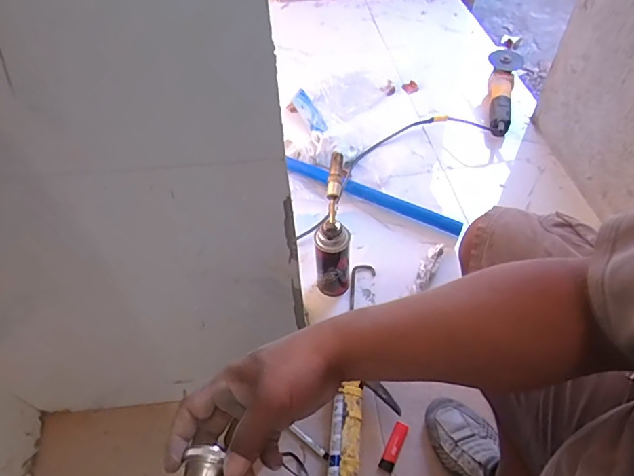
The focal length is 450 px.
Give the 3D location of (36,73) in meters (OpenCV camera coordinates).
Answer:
(-0.198, -0.116, 0.321)

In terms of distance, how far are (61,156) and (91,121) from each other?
0.137ft

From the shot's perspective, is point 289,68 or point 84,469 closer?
point 84,469

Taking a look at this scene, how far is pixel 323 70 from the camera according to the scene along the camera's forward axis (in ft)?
4.749

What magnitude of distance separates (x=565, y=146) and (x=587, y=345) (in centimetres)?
99.8

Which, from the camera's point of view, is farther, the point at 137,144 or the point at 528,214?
the point at 528,214

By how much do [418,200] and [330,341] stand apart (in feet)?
2.696

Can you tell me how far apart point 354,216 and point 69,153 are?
0.748 m

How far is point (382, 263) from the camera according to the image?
97.2cm

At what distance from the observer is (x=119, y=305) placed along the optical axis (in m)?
0.567

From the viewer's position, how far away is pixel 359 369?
1.249 feet

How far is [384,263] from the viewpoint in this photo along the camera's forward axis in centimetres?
97.3

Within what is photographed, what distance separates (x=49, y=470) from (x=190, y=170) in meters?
0.665

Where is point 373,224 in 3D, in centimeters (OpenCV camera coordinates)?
(13.4, -3.2, 104.4)

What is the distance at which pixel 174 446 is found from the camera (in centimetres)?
34.9

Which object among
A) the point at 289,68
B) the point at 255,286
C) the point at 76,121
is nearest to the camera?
the point at 76,121

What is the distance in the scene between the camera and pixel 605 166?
1028 millimetres

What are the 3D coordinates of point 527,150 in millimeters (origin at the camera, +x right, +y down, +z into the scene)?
(585, -243, 1211)

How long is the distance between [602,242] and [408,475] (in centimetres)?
57.2

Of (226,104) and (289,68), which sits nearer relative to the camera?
(226,104)

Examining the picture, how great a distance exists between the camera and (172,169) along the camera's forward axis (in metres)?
0.402

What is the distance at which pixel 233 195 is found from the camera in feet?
1.416

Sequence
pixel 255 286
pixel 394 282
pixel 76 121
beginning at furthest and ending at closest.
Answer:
pixel 394 282 > pixel 255 286 > pixel 76 121
